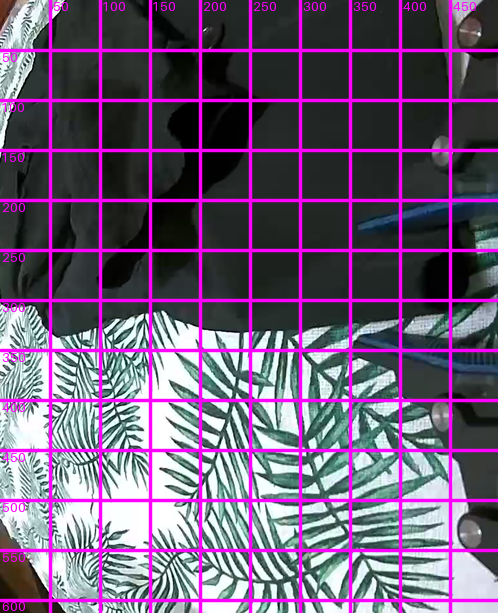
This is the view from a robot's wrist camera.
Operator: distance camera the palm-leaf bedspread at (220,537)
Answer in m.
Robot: 0.19 m.
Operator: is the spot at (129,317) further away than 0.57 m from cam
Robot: No.
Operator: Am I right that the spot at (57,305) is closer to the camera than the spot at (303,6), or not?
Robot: No.
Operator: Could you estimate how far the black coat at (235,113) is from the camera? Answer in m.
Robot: 0.17 m.
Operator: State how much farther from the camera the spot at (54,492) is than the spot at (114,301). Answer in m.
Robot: 0.13 m.
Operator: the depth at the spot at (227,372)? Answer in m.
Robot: 0.18 m.
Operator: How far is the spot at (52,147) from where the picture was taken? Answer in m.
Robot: 0.37 m.
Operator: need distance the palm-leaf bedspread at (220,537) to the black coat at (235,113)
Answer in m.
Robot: 0.21 m.
